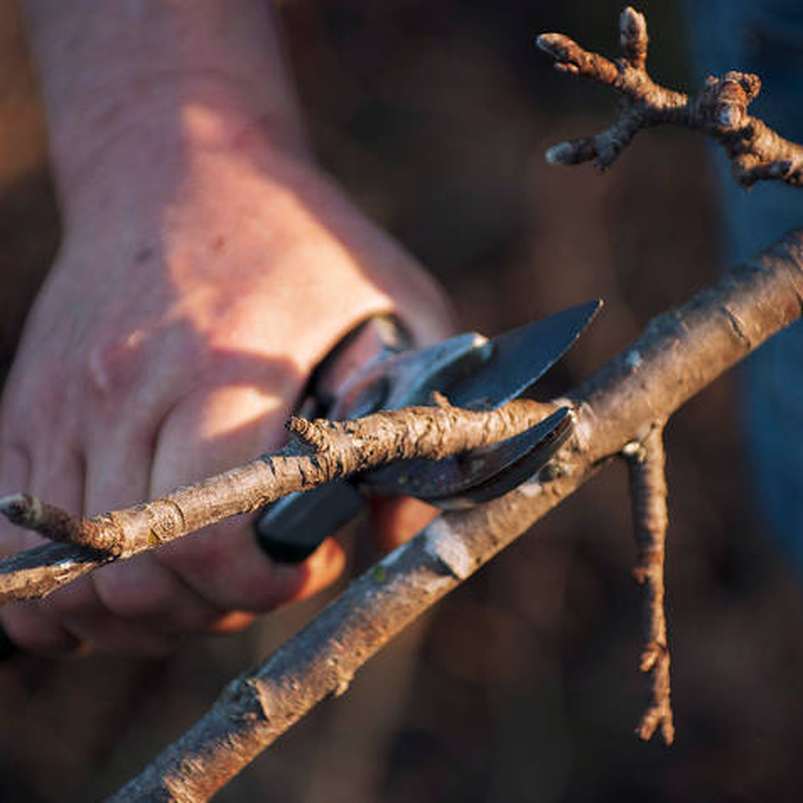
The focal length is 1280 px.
Let's figure out how wide the pruning shears is. (Unit: centimeters) Just the number.
5
Distance from the curved metal blade located at (478, 468) to the light brown branch located at (653, 574), in centimeters? Just the number.
6
How long is the light brown branch located at (653, 574), in centimeters? Just the number.
7
In this picture, how far from the camera is the secateur blade located at (490, 395), in centimeters? Just the number.
30
